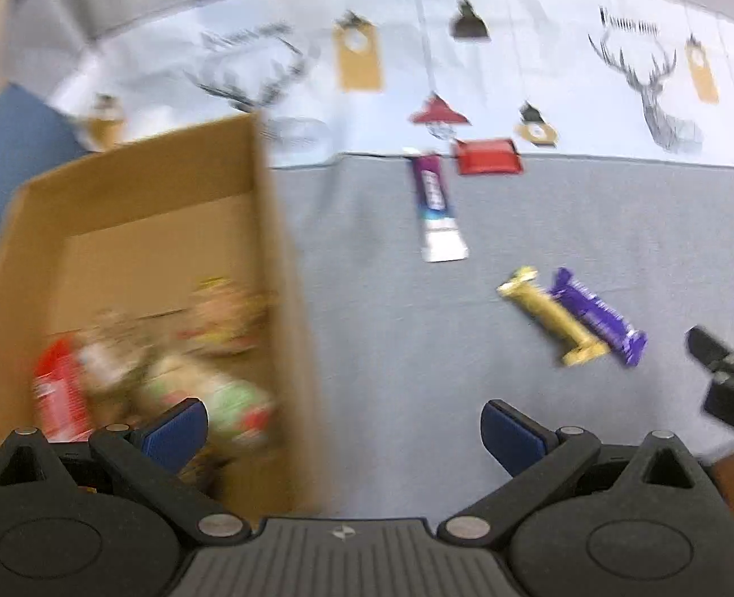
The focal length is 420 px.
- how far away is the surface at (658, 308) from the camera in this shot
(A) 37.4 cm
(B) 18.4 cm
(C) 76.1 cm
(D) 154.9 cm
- (A) 37.4 cm
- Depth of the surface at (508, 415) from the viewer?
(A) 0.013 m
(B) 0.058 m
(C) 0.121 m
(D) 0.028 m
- (C) 0.121 m
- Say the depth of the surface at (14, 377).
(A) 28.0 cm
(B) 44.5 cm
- (A) 28.0 cm
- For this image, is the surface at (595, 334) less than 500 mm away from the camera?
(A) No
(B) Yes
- (B) Yes
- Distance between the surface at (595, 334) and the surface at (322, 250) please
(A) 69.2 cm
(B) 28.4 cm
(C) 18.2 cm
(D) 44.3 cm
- (B) 28.4 cm
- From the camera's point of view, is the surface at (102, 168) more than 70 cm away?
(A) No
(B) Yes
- (A) No
